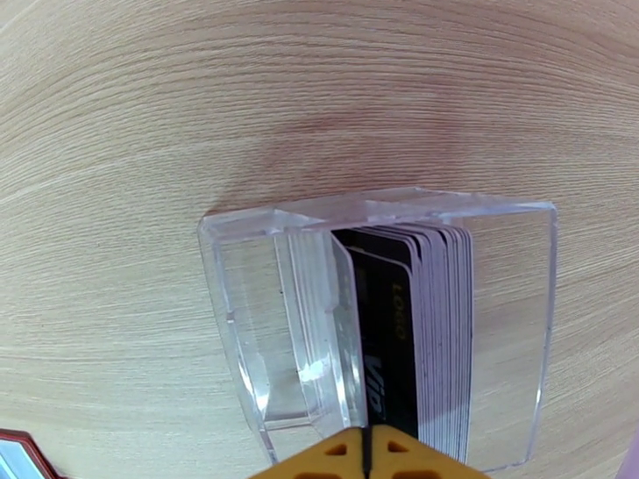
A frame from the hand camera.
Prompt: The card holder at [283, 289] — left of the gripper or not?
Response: Yep

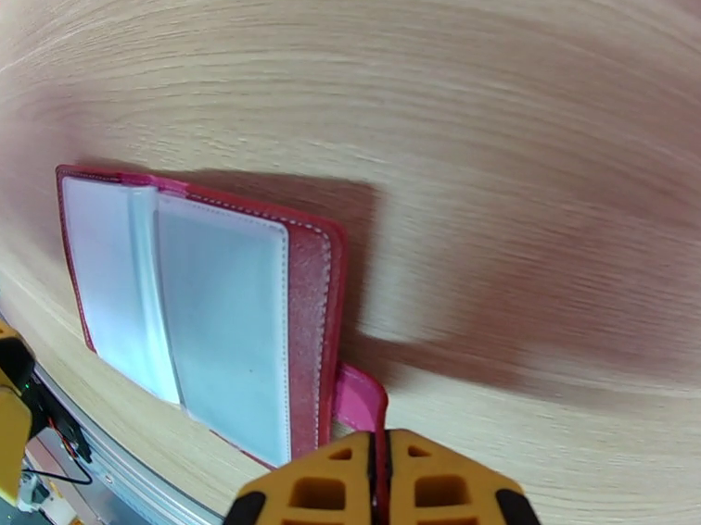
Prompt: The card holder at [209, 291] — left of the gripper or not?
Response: Yep

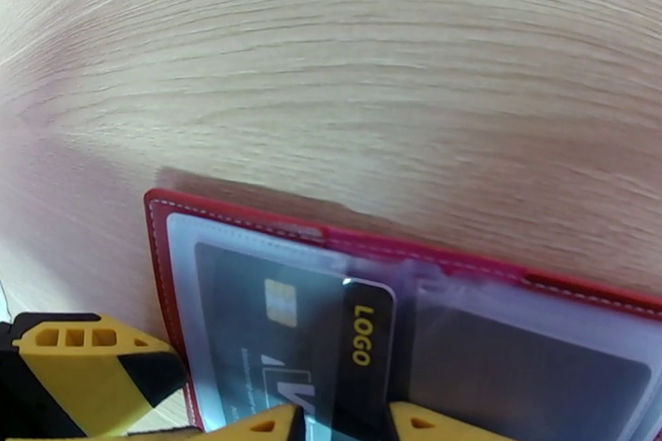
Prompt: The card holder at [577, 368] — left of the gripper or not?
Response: Nope

